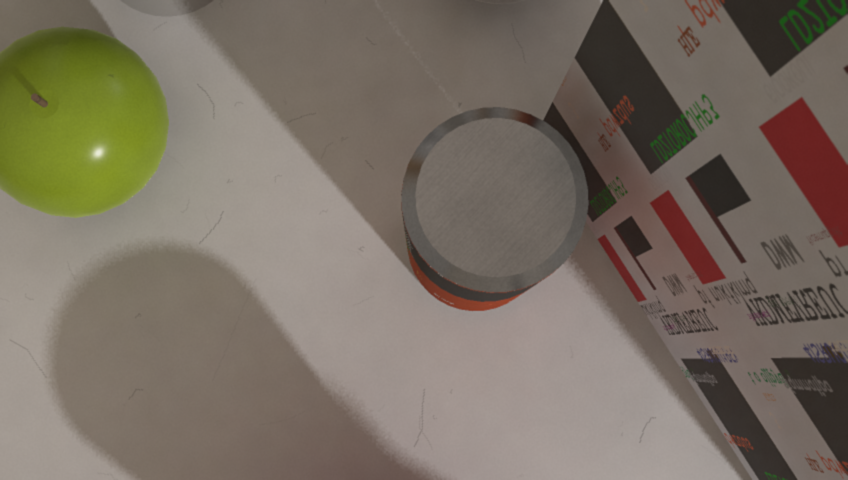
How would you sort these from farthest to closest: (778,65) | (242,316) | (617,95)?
(242,316) > (617,95) > (778,65)

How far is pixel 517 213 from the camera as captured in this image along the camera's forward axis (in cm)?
32.8

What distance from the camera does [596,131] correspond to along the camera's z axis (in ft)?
1.195

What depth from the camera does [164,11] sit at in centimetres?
46.4

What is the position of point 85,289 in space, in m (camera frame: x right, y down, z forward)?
(-0.133, 0.019, 0.460)

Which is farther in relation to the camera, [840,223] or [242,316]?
[242,316]

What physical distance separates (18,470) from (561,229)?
9.81 inches

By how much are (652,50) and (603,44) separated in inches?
1.34

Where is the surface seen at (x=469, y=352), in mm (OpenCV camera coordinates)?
(18, 44, 457)

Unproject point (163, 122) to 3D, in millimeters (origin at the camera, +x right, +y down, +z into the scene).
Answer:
(-95, -43, 429)

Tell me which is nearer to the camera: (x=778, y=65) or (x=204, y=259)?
(x=778, y=65)

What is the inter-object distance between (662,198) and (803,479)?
11.0 centimetres

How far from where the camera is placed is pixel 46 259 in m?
0.461

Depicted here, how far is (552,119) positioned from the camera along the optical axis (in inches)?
16.21

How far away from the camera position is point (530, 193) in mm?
328

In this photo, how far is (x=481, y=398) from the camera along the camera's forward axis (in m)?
0.456

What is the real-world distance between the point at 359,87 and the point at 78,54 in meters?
0.112

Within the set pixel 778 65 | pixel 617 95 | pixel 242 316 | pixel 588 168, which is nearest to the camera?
pixel 778 65

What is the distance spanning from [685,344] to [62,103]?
0.770 ft

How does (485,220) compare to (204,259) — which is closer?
(485,220)

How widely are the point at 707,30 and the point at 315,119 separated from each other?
0.253 m

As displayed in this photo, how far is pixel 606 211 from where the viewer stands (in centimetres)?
41.7

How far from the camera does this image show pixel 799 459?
36.6 centimetres
